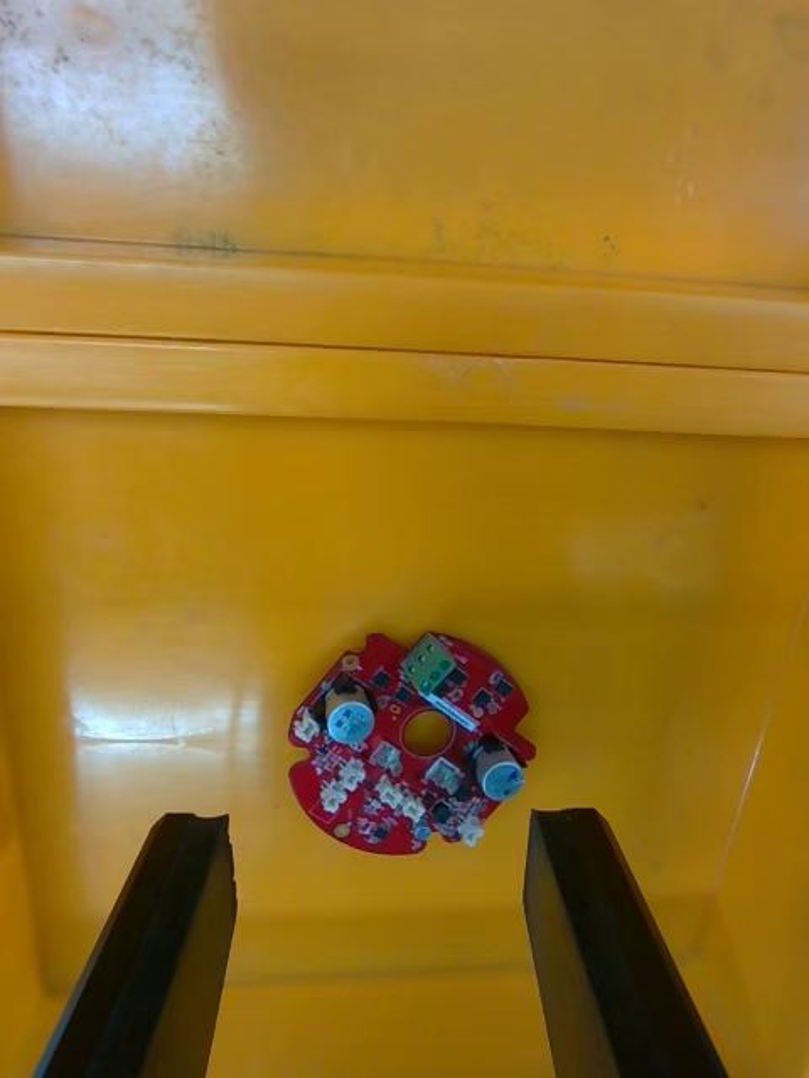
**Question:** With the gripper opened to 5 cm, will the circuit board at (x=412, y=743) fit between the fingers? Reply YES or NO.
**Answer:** NO

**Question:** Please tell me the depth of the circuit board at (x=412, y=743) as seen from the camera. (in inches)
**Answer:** I'd say 9.8 in.

